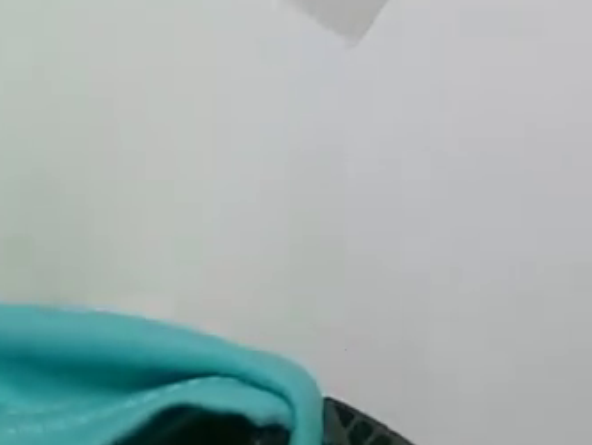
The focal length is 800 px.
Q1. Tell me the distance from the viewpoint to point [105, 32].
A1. 47.6 cm

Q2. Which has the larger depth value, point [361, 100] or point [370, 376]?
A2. point [370, 376]

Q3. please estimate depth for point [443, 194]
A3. 49.1 cm

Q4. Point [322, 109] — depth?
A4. 47.9 cm

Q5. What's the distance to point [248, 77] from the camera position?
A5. 47.7 cm

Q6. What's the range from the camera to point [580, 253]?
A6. 49.5 cm

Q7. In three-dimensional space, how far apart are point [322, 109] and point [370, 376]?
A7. 19.5 cm

